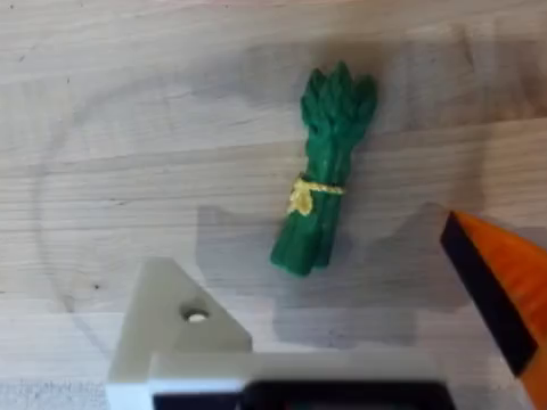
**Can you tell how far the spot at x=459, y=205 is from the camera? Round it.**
21 centimetres

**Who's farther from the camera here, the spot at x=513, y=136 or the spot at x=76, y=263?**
the spot at x=76, y=263

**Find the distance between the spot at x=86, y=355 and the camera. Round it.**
26 centimetres

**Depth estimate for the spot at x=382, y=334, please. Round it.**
23 centimetres

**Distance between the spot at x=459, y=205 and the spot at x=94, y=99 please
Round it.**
20 centimetres

